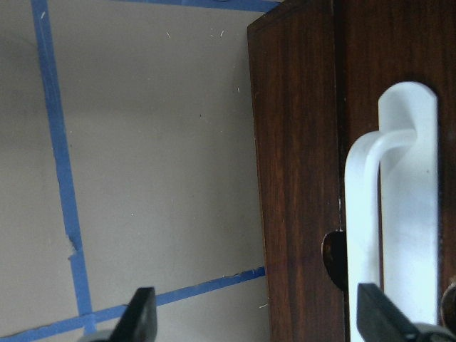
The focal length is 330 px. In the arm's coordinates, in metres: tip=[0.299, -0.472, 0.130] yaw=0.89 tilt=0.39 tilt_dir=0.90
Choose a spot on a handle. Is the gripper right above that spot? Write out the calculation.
Handle: at (402, 146)
Spot straight below the gripper: (184, 228)
Error right in the image: about 0.063 m
Error up in the image: about 0.069 m
Image right, in the arm's axes = (cos(yaw), sin(yaw)) = (cos(0.89), sin(0.89)) = (0.629, 0.777)
Image up, in the arm's axes = (-sin(yaw), cos(yaw)) = (-0.777, 0.629)
Move = error right * image right + error up * image up = 0.063 * (0.629, 0.777) + 0.069 * (-0.777, 0.629) = (-0.014, 0.092) m
New position = tip + move = (0.299, -0.472) + (-0.014, 0.092) = (0.285, -0.380) m
Length of the move = sqrt((-0.014)^2 + 0.092^2) = 0.093 m
Lined up (within 0.02 m)? 0.093 >= 0.02, so no
